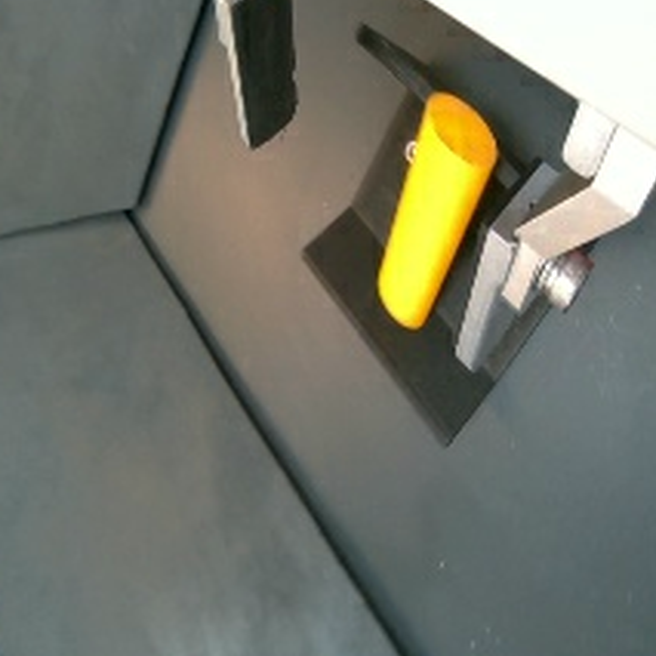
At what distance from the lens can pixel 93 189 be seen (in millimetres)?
412

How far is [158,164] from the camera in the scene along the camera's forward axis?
0.41 m

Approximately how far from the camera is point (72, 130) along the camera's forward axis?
38.8 centimetres

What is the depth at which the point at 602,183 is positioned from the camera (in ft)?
0.29

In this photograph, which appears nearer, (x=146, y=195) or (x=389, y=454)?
(x=389, y=454)

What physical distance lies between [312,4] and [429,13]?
0.08m

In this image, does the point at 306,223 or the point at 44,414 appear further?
the point at 44,414

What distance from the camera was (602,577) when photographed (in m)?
0.25

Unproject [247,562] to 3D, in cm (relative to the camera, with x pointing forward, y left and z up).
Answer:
(33.8, 5.5, -12.2)

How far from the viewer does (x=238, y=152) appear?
35.7 centimetres

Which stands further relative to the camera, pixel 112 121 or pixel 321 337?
pixel 112 121

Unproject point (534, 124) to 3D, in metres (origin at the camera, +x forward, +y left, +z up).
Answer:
(0.244, -0.108, 0.080)

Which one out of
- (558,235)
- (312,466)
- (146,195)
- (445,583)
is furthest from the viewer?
(146,195)

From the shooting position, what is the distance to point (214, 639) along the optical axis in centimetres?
32.5

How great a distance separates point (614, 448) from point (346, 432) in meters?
0.16

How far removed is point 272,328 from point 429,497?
0.470ft

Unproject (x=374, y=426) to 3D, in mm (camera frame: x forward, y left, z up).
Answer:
(319, -31, -49)

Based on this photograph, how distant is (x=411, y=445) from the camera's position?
0.31 metres

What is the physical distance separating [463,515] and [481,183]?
164 mm

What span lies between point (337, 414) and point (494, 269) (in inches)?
9.24

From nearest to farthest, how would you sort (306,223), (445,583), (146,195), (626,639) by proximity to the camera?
1. (626,639)
2. (445,583)
3. (306,223)
4. (146,195)

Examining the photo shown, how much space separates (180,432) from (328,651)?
0.16m

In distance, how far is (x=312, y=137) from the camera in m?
0.32
